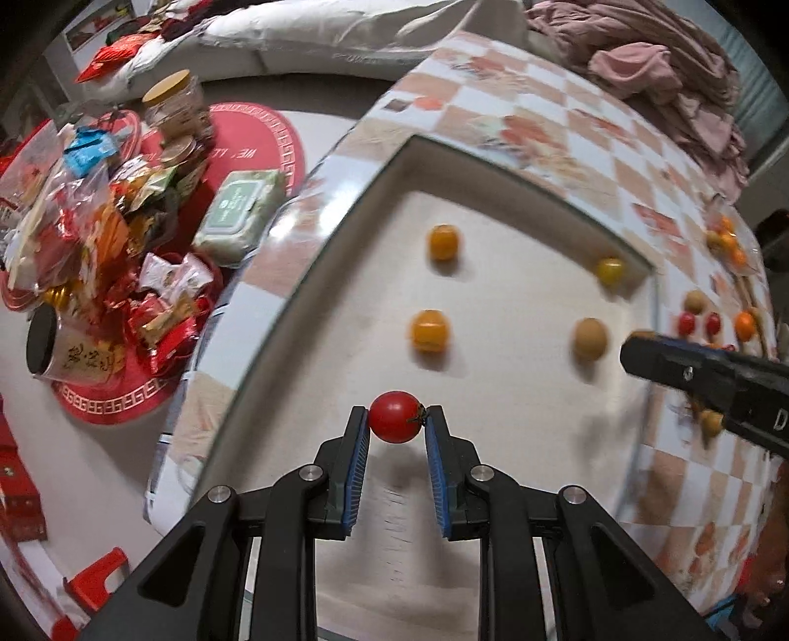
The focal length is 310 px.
Should a rope on the white tray @ (x=518, y=395) be pulled leftwards to centre it in the frame? yes
Which way should the wrist camera pan, left or right, to bring the white tray @ (x=518, y=395) to the middle of the image? right
